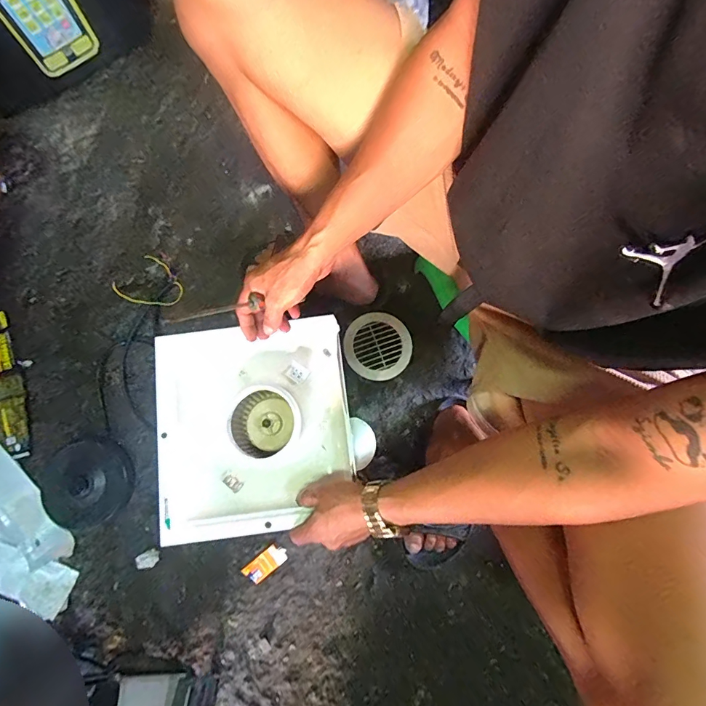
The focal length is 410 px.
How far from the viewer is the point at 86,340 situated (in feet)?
2.444

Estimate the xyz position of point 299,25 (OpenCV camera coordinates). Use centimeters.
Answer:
(-4.8, -29.6, 36.6)

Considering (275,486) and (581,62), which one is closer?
(581,62)

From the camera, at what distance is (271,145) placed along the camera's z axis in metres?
0.460

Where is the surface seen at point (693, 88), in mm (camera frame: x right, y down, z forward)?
(167, -130, 200)

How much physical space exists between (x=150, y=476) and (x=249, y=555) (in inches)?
8.42

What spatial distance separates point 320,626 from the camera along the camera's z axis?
2.197ft

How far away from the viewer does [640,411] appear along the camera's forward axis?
27.6cm

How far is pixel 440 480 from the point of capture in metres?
0.400

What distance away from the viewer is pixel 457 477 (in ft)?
1.263

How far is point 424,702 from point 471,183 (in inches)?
29.17

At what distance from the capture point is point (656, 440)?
0.262m

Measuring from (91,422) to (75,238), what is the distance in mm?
354

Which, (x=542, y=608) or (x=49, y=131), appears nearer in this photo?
(x=542, y=608)

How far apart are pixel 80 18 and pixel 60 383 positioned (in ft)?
2.163

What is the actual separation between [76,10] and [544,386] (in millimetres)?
985

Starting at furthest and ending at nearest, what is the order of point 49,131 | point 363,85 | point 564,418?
point 49,131
point 363,85
point 564,418

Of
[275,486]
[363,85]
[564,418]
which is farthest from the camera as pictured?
[275,486]

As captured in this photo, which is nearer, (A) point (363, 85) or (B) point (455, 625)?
(A) point (363, 85)

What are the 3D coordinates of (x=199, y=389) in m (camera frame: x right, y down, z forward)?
(-0.220, 0.052, 0.587)

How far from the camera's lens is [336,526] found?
479 mm

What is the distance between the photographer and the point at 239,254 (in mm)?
775

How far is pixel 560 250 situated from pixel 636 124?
0.330 feet
